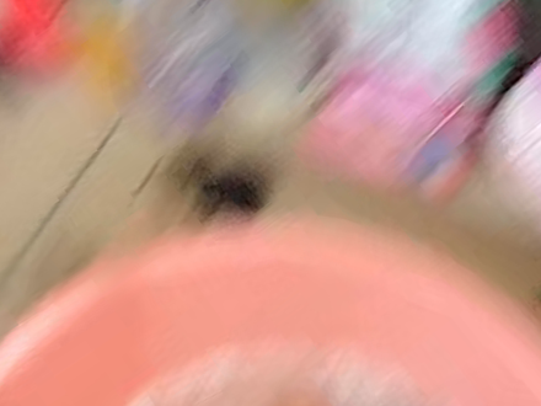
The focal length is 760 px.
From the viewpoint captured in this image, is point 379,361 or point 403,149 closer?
point 379,361

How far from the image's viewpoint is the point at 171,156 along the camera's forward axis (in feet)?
2.71

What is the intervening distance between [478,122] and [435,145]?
0.05 meters

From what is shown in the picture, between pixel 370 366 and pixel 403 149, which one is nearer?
pixel 370 366

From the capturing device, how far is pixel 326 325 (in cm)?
64.5

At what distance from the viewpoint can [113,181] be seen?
0.88 meters

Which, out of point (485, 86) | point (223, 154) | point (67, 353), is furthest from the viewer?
point (223, 154)

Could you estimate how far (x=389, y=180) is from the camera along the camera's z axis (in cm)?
80.0

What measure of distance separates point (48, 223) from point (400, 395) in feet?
1.46

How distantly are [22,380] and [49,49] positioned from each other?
435mm

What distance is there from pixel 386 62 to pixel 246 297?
28.8 centimetres

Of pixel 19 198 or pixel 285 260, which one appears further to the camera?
pixel 19 198

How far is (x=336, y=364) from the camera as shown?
2.110ft

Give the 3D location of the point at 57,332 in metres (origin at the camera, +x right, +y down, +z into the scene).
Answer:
(-0.165, 0.101, 0.591)

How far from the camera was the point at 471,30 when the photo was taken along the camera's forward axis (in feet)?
2.33

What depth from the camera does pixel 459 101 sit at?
0.74m

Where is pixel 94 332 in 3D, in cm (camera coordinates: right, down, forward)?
(-14.0, 10.3, 60.5)

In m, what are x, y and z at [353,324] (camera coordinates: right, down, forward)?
(0.070, 0.102, 0.640)

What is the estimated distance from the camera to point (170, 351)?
631 millimetres

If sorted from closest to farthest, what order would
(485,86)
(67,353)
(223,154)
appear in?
(67,353), (485,86), (223,154)

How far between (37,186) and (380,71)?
401mm

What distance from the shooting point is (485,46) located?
0.71 metres

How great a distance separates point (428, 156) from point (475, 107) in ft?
0.22
